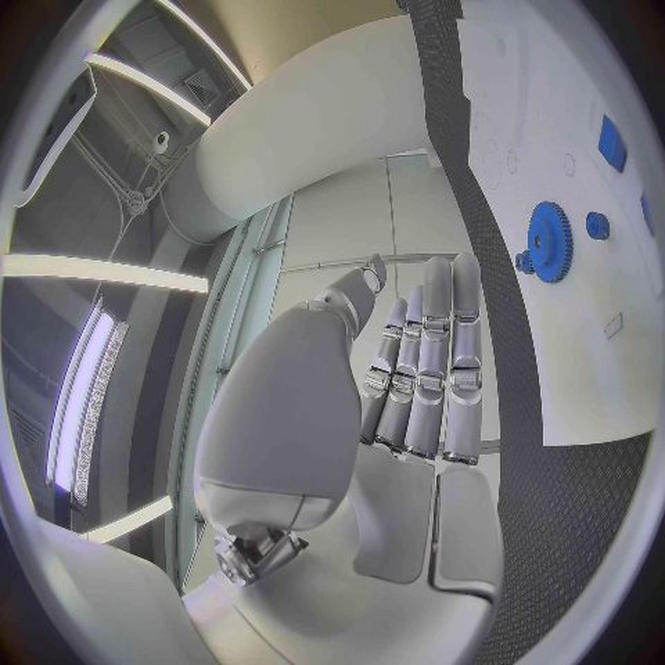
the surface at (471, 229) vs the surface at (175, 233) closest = surface at (471, 229)
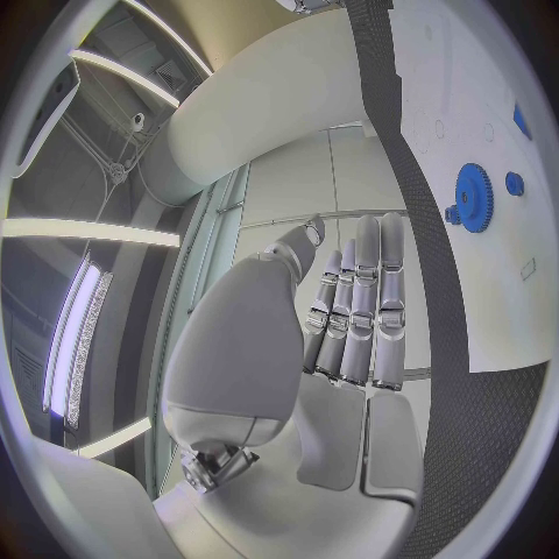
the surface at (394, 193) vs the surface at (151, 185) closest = surface at (394, 193)
